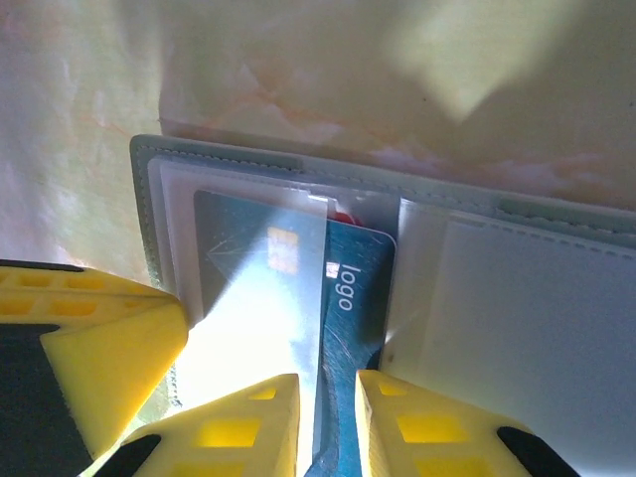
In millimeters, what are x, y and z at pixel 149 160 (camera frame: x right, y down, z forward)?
(-51, -24, 115)

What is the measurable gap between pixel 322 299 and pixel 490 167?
0.150ft

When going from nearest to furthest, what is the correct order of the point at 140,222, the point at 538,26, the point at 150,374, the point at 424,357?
the point at 538,26 < the point at 424,357 < the point at 150,374 < the point at 140,222

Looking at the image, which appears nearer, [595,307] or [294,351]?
[595,307]

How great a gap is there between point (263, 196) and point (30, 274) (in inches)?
3.04

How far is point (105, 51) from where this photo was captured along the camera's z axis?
0.117m

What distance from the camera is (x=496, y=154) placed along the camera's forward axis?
7.0 cm

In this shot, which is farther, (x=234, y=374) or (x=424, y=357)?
(x=234, y=374)

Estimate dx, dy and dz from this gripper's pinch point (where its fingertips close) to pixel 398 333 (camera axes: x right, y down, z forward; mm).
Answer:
(15, -16, -10)

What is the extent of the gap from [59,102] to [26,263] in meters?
0.062

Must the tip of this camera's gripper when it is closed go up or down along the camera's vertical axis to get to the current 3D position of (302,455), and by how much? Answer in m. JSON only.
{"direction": "down", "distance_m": 0.028}

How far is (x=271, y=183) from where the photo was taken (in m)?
0.090

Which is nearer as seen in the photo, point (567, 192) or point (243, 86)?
point (567, 192)

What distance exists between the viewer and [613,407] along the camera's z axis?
0.070 meters

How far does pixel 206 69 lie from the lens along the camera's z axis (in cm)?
9.9

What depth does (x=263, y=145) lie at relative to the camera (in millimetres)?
97

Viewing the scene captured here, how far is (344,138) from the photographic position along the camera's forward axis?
3.34 inches

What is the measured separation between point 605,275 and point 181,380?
13.7cm

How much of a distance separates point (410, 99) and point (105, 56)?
9.9 centimetres

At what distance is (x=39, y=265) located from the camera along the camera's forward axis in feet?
0.389

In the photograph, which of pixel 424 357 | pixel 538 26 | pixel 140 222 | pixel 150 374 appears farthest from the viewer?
pixel 140 222

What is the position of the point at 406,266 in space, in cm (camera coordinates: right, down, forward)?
(1.7, 0.6, 7.8)

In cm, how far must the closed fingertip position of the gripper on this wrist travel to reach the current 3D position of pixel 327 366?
0.6

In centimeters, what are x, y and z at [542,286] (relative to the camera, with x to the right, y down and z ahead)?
(3.9, 0.8, 6.7)

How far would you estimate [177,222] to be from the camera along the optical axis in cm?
11.2

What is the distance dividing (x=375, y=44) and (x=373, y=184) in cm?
2.7

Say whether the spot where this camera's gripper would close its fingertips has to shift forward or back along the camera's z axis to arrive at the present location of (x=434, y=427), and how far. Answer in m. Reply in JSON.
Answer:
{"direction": "back", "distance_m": 0.022}
